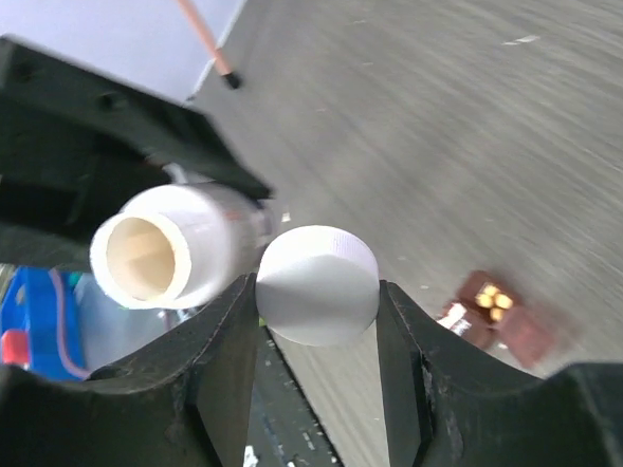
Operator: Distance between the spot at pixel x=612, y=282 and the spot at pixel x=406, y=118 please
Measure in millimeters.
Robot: 224 millimetres
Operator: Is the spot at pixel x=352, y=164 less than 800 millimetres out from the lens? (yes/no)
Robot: Yes
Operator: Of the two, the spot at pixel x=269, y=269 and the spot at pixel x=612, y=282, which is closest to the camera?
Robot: The spot at pixel x=269, y=269
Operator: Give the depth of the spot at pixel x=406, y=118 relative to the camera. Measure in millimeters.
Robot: 427 millimetres
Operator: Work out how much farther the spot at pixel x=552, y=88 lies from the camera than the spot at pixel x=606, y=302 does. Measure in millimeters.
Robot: 45 millimetres
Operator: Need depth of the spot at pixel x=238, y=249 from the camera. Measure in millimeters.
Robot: 188 millimetres
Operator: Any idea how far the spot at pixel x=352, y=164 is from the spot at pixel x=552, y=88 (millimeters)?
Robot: 195 millimetres
